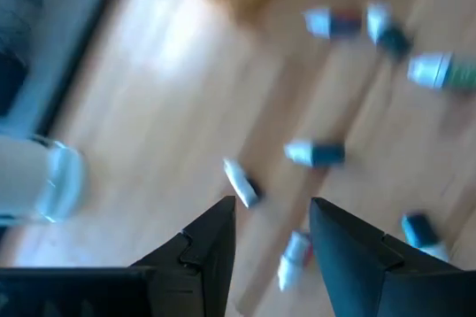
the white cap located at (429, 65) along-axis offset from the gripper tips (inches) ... 4.9
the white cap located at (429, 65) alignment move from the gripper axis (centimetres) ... 12.0 to the right and 5.1 up
